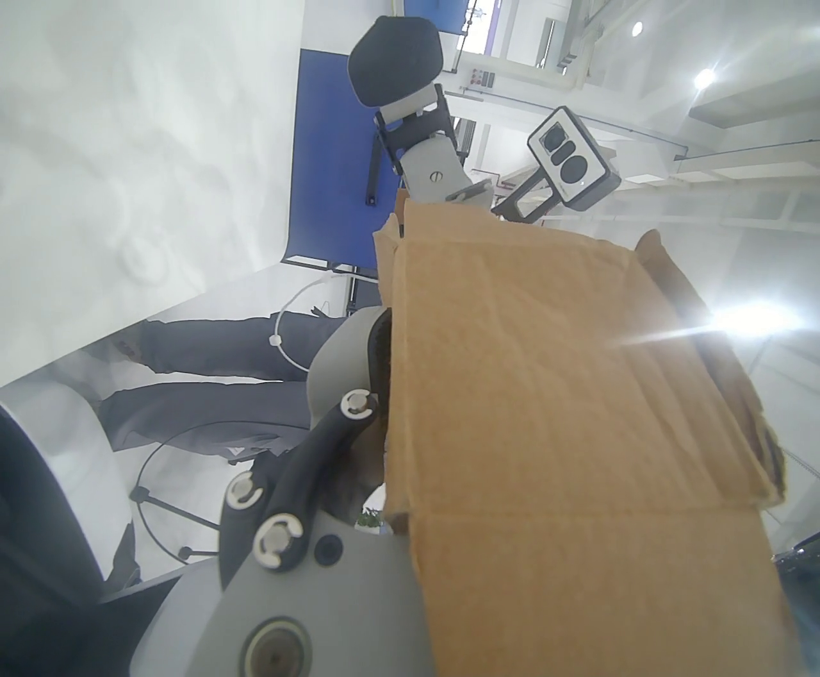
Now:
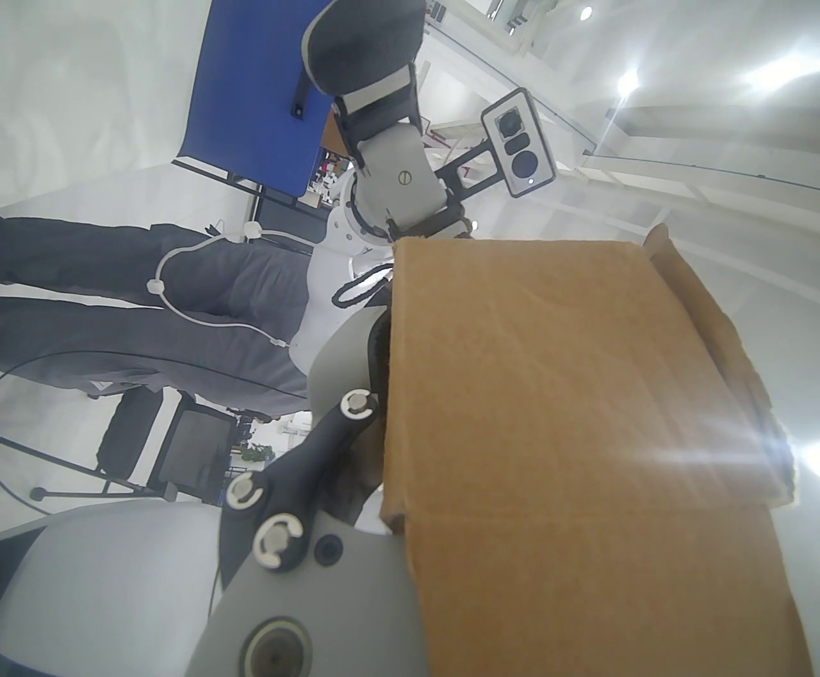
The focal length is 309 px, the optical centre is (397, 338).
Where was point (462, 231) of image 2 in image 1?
hidden
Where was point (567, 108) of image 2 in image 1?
[642, 120]
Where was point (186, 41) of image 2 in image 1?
[279, 167]
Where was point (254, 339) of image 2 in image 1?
hidden
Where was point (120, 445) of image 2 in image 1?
hidden
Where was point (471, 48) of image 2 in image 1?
[526, 99]
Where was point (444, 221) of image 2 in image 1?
hidden
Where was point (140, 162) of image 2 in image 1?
[256, 265]
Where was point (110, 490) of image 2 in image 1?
hidden
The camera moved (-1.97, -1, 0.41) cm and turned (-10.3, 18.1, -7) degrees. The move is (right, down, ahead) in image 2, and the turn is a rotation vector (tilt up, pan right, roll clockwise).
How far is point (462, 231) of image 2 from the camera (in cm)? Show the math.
Match in image 1: hidden, so can't triangulate
Depth ≈ 18.8 cm
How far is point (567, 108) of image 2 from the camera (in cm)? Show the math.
Match in image 1: (642, 120)
Lens distortion: too large to triangulate
Depth ≈ 447.9 cm
